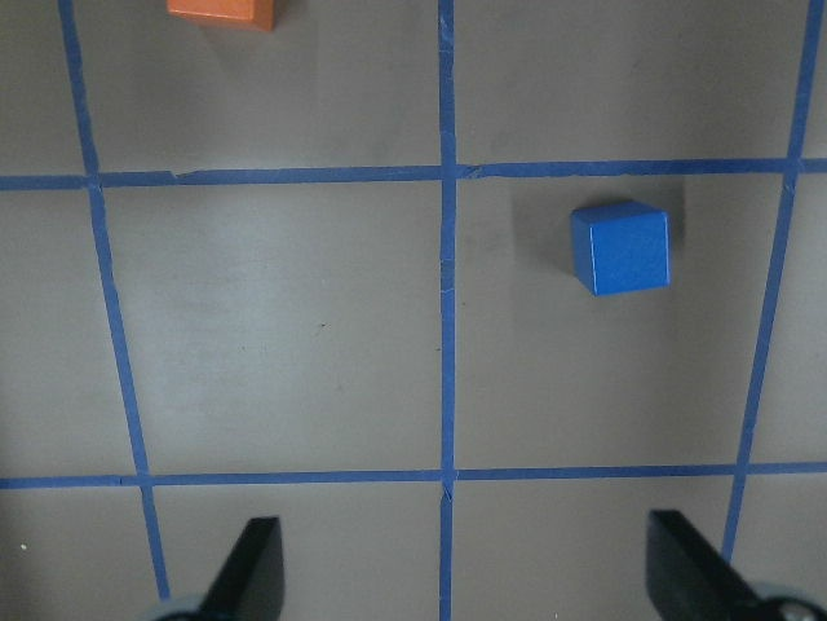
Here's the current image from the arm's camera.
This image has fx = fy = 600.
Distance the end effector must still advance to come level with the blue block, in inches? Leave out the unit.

8.9

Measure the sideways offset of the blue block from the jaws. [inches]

4.5 right

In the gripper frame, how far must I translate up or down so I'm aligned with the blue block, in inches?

3.0 up

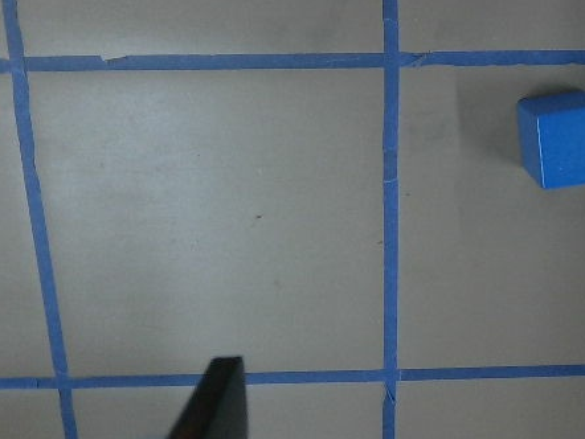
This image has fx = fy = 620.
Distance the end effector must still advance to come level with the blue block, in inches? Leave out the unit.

8.7

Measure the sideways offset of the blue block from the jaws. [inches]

4.0 right

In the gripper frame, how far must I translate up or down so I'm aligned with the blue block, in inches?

1.7 up

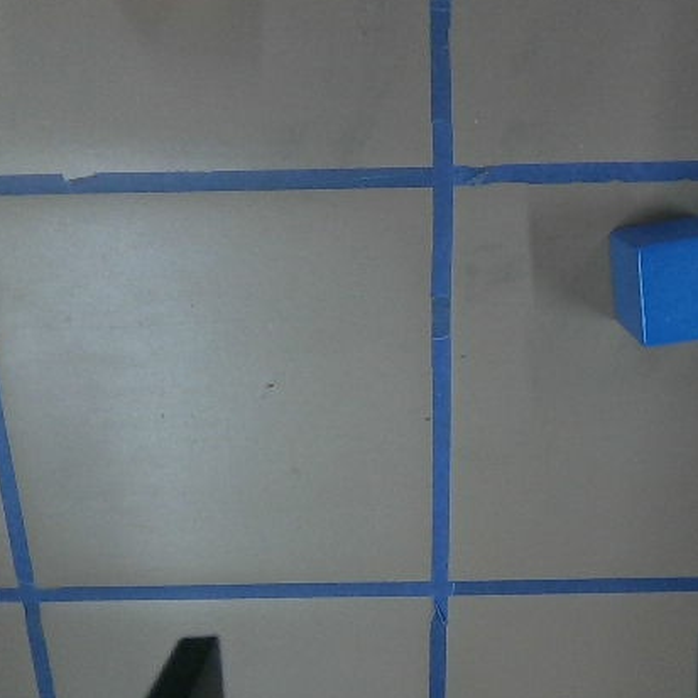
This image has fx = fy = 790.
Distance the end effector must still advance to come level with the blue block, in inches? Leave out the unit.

8.2

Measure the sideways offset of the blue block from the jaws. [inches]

4.5 right

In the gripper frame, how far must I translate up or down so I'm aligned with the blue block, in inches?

3.1 up

